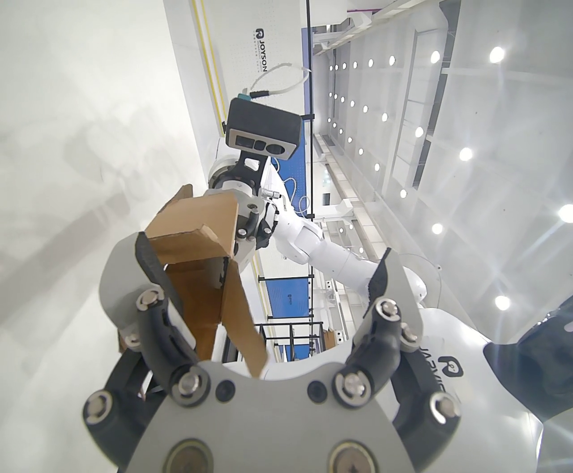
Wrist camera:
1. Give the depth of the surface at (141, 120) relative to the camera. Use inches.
13.6 in.
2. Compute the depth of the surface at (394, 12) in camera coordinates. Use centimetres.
374.3 cm.
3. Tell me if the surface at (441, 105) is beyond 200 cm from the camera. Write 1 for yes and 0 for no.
1
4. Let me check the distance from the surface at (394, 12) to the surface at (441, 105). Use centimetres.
205.7 cm.
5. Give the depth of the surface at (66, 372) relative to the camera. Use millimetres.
204 mm.
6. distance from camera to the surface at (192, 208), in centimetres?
19.3 cm.
